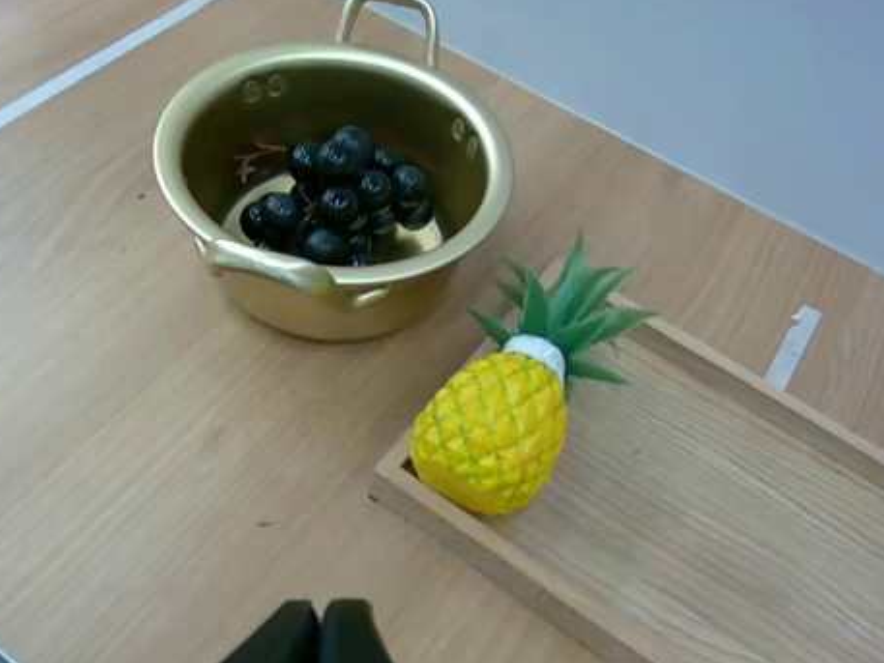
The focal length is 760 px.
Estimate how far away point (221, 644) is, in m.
0.299
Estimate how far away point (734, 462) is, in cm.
35.9
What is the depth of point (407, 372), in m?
0.376
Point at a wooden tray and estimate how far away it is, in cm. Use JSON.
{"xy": [819, 604], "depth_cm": 32.7}
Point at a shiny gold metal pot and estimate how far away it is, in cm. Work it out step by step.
Location: (225, 130)
Endpoints: (267, 48), (421, 314)
Size in the image = √((421 - 267)² + (314 - 48)²) = 307 px
True size ≈ 15.9 cm
Depth = focal length × true size / size in the image = 760 × 15.9 / 307 = 39.4 cm
